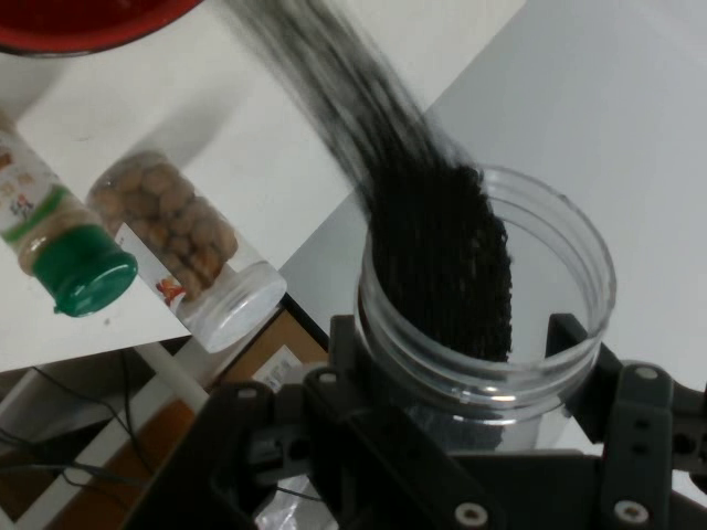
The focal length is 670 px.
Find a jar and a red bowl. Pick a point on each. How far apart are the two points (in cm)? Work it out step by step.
Jar: at (197, 264), depth ≈ 39.8 cm
Red bowl: at (35, 27), depth ≈ 21.6 cm
Difference across the image ≈ 7.7 cm
Depth difference = 39.8 − 21.6 = 18.2 cm
Distance = √(difference across the image² + depth difference²) = √(7.7² + 18.2²) = 19.8 cm
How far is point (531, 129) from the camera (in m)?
1.002
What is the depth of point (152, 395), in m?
1.285
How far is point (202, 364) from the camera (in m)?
1.299
